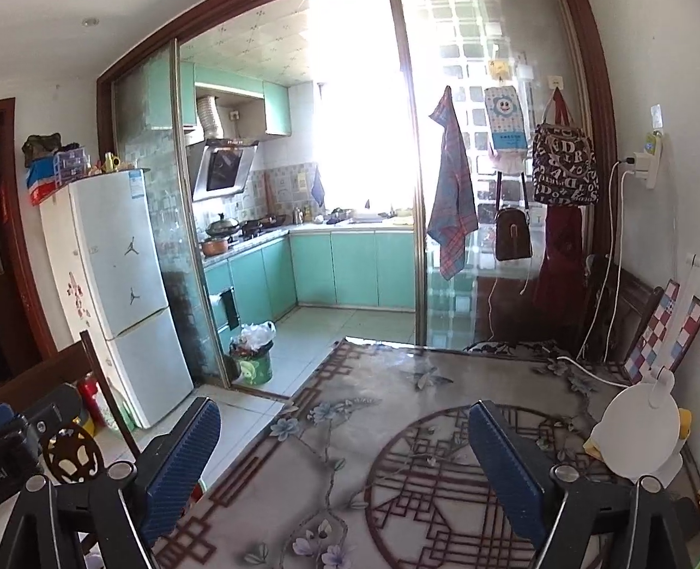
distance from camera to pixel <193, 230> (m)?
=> 1.734 m.
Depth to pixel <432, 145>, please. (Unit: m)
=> 1.146 m.
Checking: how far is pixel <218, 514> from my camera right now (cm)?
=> 39.9 cm.
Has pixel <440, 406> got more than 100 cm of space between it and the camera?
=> No.
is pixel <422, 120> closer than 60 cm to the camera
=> No.
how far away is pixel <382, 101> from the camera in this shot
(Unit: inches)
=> 114.6 in.
